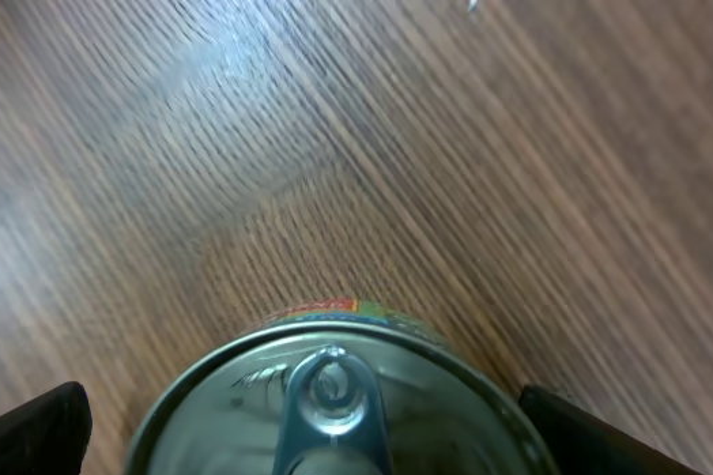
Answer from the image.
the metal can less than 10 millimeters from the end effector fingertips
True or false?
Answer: false
